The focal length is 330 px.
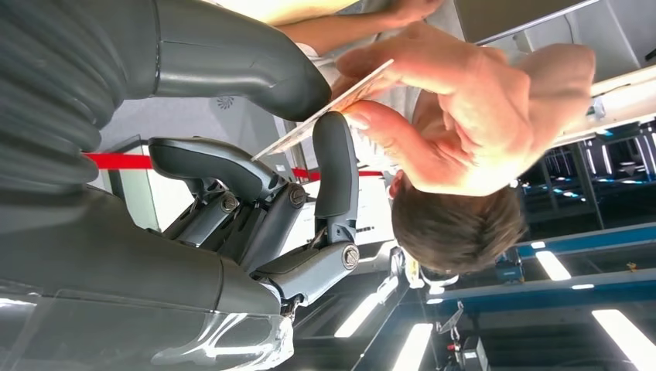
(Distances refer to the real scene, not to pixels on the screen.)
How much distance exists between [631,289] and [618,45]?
2.380 meters

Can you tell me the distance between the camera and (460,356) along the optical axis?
6.181ft

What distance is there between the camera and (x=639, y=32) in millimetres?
1834

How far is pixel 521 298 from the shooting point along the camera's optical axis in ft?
10.774

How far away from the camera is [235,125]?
4.558 feet

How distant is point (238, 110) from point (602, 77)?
2.154 m

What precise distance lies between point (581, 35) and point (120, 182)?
11.731 ft

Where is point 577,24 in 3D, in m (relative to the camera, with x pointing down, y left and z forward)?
(-1.001, -1.512, 1.992)

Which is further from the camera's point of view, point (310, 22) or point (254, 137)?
point (254, 137)

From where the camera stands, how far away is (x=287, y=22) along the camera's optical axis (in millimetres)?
566

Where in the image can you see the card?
(325, 108)

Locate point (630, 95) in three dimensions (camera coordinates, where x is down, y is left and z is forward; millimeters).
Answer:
(-588, -1890, 2054)

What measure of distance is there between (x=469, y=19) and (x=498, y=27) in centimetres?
2.2

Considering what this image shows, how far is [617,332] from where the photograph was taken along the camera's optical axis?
2468 mm

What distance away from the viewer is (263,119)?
142.7 centimetres

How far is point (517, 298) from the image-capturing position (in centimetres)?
329.4
